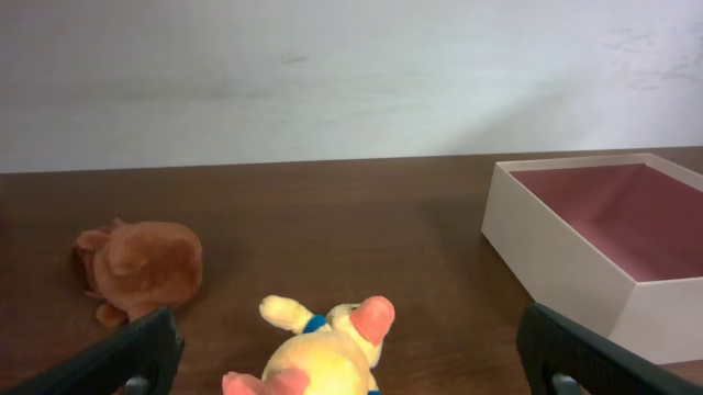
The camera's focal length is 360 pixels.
Q1. Looking at this photo, what's the depth of the plush at (140, 257)? Answer in a sentence.
A1. The camera is 28.8 centimeters from the plush at (140, 257).

Q2. Left or right of the claw is the plush at (140, 257)? Tell me briefly.
A2. Left for the plush at (140, 257).

